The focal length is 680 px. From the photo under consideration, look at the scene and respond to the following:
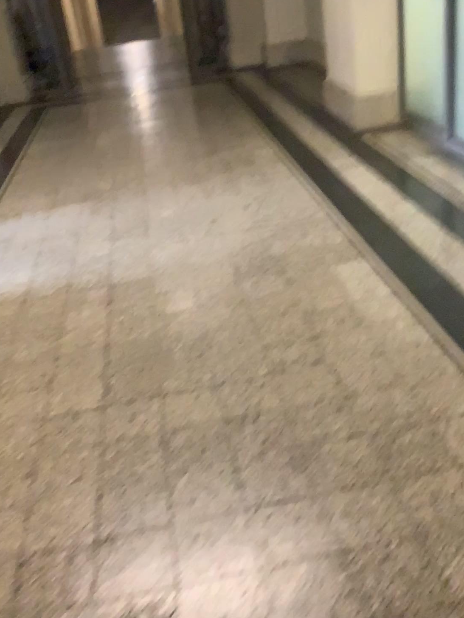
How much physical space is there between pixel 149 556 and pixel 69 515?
0.30 metres

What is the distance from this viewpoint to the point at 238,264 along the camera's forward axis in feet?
10.9

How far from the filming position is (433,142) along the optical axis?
4641mm

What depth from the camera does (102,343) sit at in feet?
9.17

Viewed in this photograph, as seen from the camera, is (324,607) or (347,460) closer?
(324,607)

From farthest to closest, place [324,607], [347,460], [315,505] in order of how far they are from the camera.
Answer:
[347,460]
[315,505]
[324,607]

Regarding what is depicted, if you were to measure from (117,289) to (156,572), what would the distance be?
1710 millimetres

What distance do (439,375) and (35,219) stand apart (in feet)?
9.31

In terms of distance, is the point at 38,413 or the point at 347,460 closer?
the point at 347,460

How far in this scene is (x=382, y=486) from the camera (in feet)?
6.22

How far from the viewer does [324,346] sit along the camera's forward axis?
257 cm

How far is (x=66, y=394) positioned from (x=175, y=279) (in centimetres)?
93

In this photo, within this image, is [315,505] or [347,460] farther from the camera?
[347,460]

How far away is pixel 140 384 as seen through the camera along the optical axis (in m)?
2.49

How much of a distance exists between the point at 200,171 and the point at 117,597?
11.4 ft

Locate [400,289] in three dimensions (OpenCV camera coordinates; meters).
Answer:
(0.71, -0.08, 2.88)

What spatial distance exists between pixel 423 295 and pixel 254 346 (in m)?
0.75

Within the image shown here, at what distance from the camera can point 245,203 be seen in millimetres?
4057

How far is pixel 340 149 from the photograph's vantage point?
16.0ft

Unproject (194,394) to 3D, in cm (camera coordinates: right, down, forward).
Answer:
(-13, 30, 240)

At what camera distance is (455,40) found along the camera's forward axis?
3.98 metres

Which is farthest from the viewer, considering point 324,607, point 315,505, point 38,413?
point 38,413

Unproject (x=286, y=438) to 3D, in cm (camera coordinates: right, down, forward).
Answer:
(17, 40, 213)
